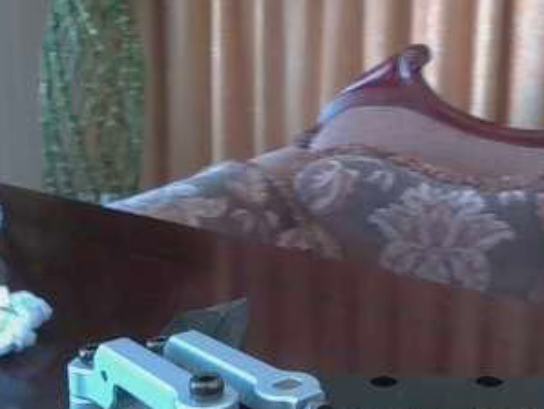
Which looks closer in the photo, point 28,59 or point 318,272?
point 318,272

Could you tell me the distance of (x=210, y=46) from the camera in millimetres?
2795

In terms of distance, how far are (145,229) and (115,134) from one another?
1.659 metres

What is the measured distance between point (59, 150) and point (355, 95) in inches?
37.59

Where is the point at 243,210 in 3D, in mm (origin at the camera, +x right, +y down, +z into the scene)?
(-58, 12, 1643)

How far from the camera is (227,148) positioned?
2822 millimetres

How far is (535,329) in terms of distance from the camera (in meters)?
0.483

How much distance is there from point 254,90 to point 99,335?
2.292 m

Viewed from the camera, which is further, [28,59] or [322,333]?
[28,59]

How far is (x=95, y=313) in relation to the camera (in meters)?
0.535

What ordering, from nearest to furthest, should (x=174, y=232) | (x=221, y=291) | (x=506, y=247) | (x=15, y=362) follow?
(x=15, y=362)
(x=221, y=291)
(x=174, y=232)
(x=506, y=247)

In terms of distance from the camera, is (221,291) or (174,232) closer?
(221,291)

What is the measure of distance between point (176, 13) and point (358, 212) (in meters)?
1.539

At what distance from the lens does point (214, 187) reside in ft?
5.447

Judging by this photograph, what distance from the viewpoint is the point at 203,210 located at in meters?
1.598

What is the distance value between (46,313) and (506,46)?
194.7 cm

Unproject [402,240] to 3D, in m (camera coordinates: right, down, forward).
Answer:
(0.287, 0.078, 1.552)

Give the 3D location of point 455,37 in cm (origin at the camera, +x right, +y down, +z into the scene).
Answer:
(59.2, -54.2, 222.9)

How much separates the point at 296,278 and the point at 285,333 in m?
0.093

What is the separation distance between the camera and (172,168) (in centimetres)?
303.5

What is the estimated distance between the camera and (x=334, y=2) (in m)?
2.455

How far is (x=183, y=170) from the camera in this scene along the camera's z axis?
2.975 metres

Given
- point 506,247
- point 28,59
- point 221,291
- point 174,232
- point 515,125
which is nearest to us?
point 221,291
